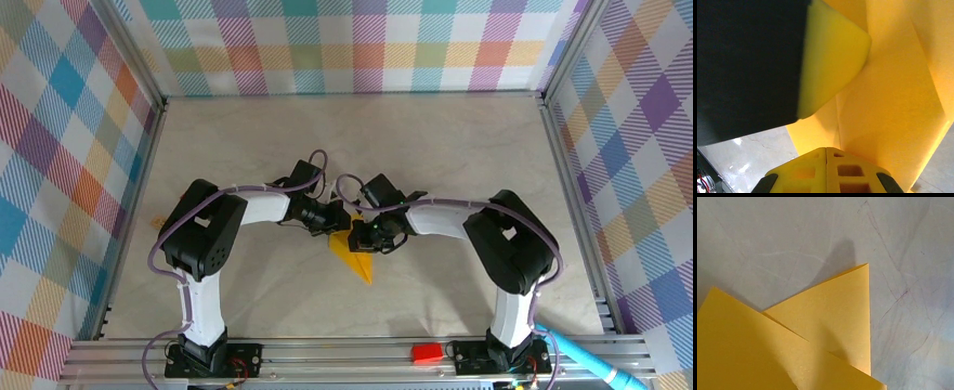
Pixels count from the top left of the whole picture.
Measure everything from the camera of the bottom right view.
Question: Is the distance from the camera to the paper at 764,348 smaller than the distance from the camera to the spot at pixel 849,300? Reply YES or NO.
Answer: YES.

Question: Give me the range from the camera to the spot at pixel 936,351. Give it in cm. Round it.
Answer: 20 cm, roughly.

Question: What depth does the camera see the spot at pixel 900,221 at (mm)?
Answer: Roughly 118 mm from the viewpoint.

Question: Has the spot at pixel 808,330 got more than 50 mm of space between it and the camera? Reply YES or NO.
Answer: YES.

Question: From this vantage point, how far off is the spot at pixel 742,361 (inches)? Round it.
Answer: It's about 3 in away.

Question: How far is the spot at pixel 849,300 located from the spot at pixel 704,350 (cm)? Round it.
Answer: I get 6 cm.

